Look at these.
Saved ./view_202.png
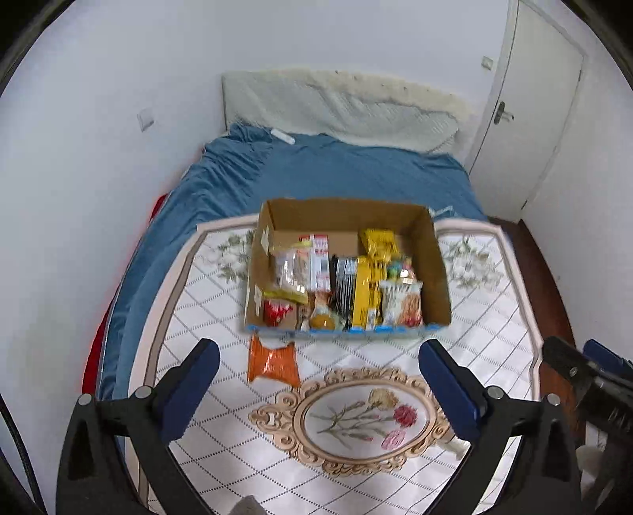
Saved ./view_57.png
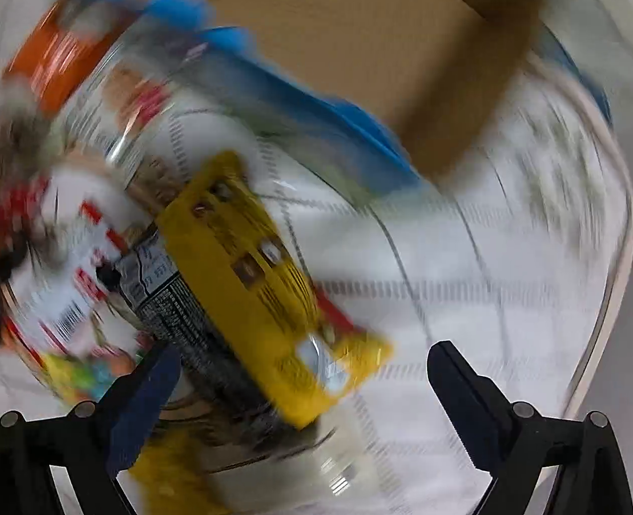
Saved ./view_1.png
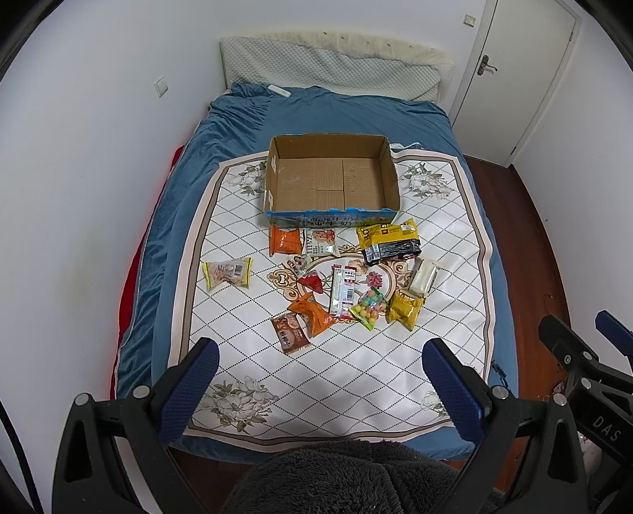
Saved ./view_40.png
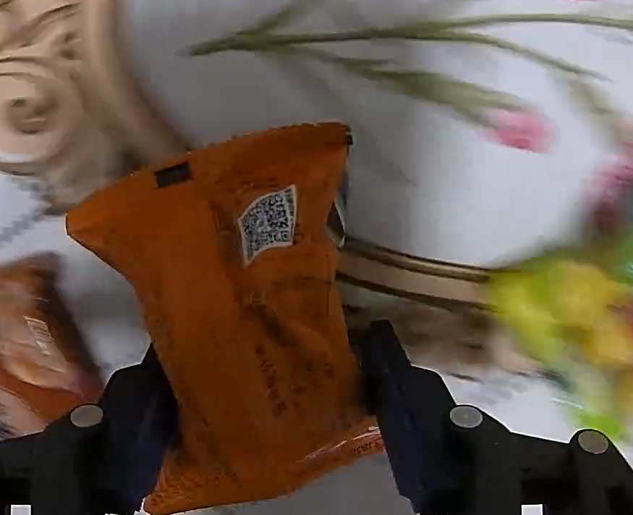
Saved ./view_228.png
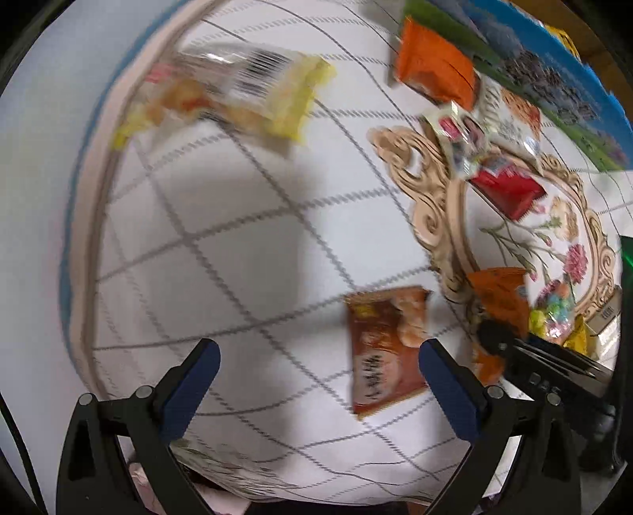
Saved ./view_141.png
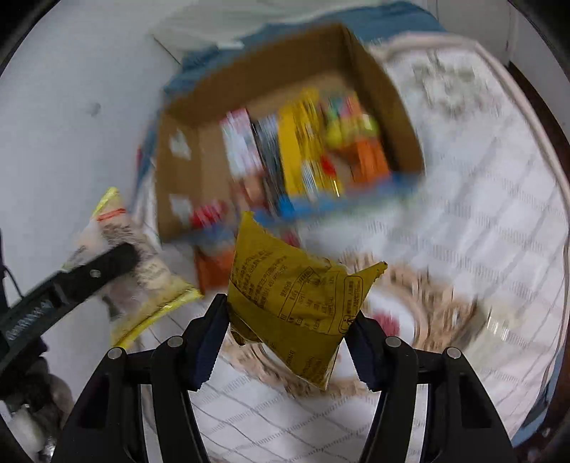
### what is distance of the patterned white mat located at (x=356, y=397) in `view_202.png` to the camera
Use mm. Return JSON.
{"estimate_mm": 385}

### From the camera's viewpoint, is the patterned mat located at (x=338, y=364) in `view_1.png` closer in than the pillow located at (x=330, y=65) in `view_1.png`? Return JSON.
{"estimate": true}

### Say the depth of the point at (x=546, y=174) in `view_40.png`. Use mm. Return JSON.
{"estimate_mm": 110}

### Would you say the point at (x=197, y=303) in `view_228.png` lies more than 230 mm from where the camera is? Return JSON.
{"estimate": false}

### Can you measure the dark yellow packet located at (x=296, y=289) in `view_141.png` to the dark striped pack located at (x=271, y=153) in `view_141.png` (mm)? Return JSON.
{"estimate_mm": 264}

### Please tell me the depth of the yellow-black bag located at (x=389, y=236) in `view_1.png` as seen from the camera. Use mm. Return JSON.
{"estimate_mm": 502}

